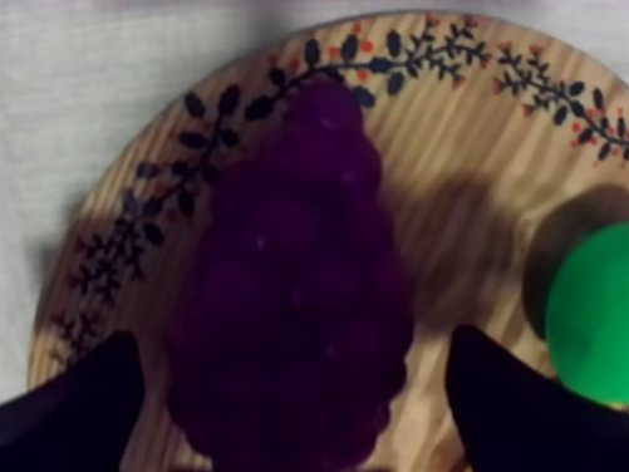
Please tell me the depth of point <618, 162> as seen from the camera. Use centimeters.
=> approximately 15.0 centimeters
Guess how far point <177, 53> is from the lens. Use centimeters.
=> approximately 13.3 centimeters
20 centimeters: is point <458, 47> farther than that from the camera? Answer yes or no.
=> no
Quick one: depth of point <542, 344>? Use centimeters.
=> approximately 16.6 centimeters
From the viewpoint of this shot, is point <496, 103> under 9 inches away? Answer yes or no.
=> yes
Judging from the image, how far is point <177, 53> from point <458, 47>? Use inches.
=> approximately 3.3 inches
